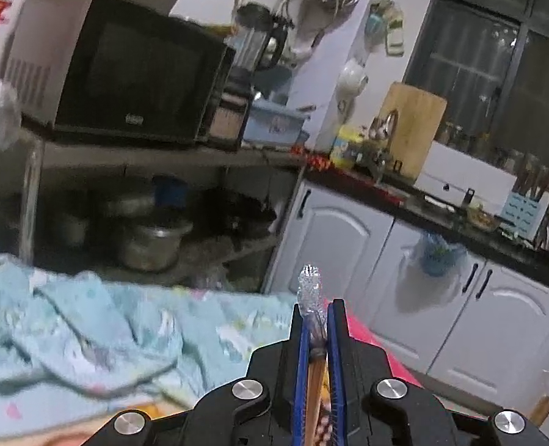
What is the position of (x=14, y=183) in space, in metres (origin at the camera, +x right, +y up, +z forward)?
(-0.696, 0.106, 0.828)

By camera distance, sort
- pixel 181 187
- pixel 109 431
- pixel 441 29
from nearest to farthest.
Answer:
pixel 109 431
pixel 181 187
pixel 441 29

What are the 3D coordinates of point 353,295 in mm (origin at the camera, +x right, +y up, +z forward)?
(333, -306, 1550)

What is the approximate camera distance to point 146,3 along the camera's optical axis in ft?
2.02

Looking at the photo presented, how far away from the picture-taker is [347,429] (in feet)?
0.21

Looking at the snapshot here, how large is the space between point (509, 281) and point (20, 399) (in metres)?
1.52

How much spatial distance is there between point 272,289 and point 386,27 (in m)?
1.50

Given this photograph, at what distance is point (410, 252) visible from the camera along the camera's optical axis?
4.638ft

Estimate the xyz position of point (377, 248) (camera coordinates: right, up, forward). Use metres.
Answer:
(0.412, -0.101, 1.472)

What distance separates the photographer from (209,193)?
60.05 inches

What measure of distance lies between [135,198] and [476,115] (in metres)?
1.81

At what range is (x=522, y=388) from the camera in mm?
1250

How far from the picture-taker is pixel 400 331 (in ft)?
4.85

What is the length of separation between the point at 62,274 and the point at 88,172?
0.35m

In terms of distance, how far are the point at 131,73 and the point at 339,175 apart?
3.341 feet

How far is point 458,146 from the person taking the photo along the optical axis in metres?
1.80

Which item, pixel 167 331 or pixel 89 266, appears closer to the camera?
pixel 167 331

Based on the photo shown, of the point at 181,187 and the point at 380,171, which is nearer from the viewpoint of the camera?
the point at 181,187

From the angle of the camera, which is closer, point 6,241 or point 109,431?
point 109,431

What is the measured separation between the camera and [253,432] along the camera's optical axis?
66mm

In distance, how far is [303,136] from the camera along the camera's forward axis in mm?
1619

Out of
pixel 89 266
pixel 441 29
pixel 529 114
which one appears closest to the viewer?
pixel 89 266

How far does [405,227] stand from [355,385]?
4.669ft
